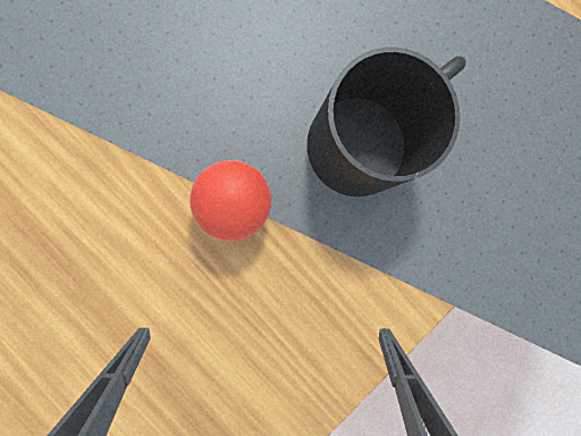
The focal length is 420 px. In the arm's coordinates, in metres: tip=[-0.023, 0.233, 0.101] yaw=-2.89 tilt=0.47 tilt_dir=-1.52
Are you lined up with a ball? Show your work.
Ball: pixel (230, 200)
Going straight down, the gripper lands at: (255, 289)
Gap right in the image ≈ -0.018 m
Gap up in the image ≈ 0.063 m
Image right, in the arm's axes = (cos(yaw), sin(yaw)) = (cos(-2.89), sin(-2.89)) = (-0.969, -0.249)
Image up, in the arm's axes = (-sin(yaw), cos(yaw)) = (0.249, -0.969)
Move = gap right · image right + gap up · image up = -0.018 · (-0.969, -0.249) + 0.063 · (0.249, -0.969) = (0.033, -0.057) m
New position = tip + move = (-0.023, 0.233) + (0.033, -0.057) = (0.010, 0.176) m
Distance to move = √(0.033² + (-0.057)²) = 0.066 m
Lined up (within 0.02 m)? 0.066 ≥ 0.02, so no
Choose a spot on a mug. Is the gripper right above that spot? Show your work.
Mug: pixel (385, 122)
Going straight down, the gripper lands at: (255, 289)
Gap right in the image ≈ 0.102 m
Gap up in the image ≈ 0.134 m
Image right, in the arm's axes = (cos(yaw), sin(yaw)) = (cos(-2.89), sin(-2.89)) = (-0.969, -0.249)
Image up, in the arm's axes = (-sin(yaw), cos(yaw)) = (0.249, -0.969)
Move = gap right · image right + gap up · image up = 0.102 · (-0.969, -0.249) + 0.134 · (0.249, -0.969) = (-0.065, -0.155) m
New position = tip + move = (-0.023, 0.233) + (-0.065, -0.155) = (-0.088, 0.078) m
Distance to move = √((-0.065)² + (-0.155)²) = 0.168 m
Lined up (within 0.02 m)? 0.168 ≥ 0.02, so no
